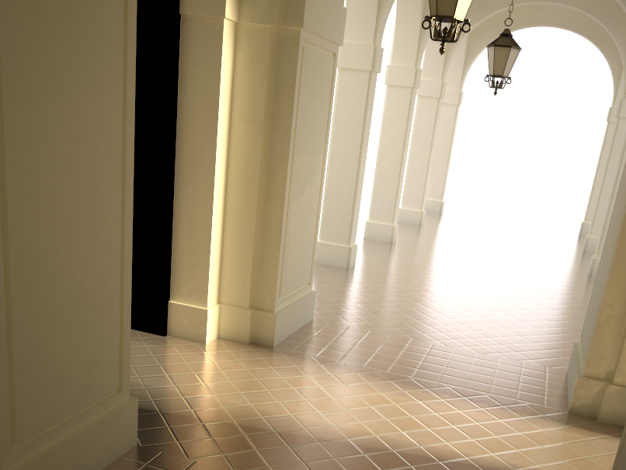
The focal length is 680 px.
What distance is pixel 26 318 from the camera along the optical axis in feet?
13.6

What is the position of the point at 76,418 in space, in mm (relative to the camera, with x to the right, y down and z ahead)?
(-1690, 1293, 4718)

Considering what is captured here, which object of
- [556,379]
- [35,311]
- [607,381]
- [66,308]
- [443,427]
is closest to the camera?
[35,311]

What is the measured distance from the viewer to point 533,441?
6341 mm

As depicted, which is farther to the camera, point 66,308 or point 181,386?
point 181,386

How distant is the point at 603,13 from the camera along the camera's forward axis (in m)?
18.5

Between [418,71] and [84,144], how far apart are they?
12.8 m

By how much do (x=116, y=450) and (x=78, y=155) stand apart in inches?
89.8

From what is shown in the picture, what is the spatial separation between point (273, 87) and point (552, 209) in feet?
83.2

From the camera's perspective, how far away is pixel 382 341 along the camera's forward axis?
8.99m

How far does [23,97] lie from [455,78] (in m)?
20.9

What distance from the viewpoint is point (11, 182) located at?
393 centimetres

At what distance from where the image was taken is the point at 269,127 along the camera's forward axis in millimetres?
8007

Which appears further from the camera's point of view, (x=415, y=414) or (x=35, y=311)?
(x=415, y=414)

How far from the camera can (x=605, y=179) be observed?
739 inches

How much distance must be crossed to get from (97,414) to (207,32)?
4.40 meters

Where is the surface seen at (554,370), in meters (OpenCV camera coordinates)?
(3.11, 1.72, 8.58)

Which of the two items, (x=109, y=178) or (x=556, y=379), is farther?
(x=556, y=379)

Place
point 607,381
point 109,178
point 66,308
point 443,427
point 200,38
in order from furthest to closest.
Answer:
point 200,38 > point 607,381 > point 443,427 > point 109,178 > point 66,308

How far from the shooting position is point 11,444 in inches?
162

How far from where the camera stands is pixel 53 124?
166 inches

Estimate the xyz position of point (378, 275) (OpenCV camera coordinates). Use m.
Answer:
(1.25, 0.77, 13.07)

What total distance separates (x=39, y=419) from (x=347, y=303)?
22.4 ft
